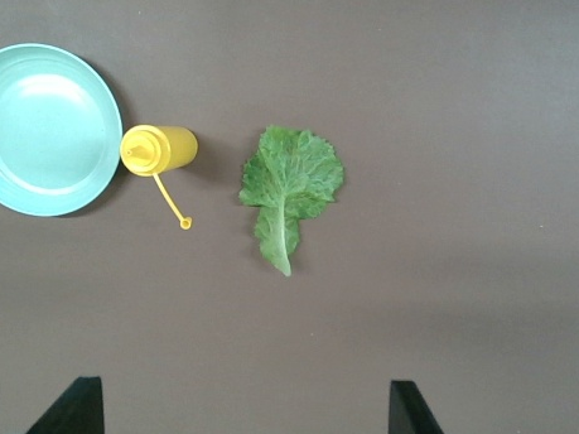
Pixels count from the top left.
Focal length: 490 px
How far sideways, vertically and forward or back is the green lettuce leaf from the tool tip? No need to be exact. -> Right by 3 centimetres, up by 6 centimetres, forward by 42 centimetres.
